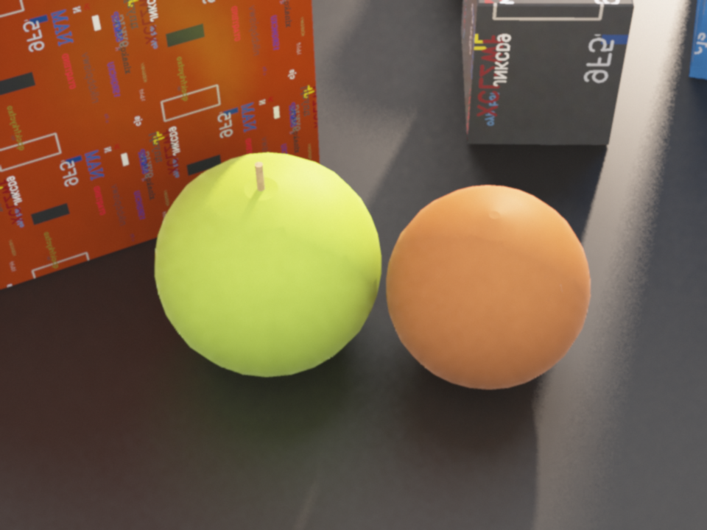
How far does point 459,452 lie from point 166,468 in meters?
0.095

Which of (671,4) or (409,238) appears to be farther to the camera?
(671,4)

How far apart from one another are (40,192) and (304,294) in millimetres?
113

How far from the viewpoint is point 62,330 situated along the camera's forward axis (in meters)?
0.427

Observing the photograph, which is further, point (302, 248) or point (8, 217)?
point (8, 217)

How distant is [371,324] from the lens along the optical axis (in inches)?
16.79

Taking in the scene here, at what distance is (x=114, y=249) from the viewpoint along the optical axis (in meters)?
0.451

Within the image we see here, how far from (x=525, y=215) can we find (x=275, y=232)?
78 millimetres

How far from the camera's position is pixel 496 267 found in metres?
0.360

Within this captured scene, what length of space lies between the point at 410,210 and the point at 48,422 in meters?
0.159

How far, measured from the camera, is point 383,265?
446 millimetres

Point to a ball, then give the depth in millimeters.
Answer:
[487,287], 360 millimeters

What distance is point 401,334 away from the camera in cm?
38.5

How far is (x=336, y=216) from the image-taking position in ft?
1.231

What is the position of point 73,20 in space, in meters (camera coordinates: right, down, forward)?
(-0.089, -0.077, 0.377)

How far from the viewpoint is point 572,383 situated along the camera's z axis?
0.407 meters

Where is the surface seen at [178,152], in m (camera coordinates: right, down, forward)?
(-0.064, -0.041, 0.433)

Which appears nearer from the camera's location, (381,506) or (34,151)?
(381,506)
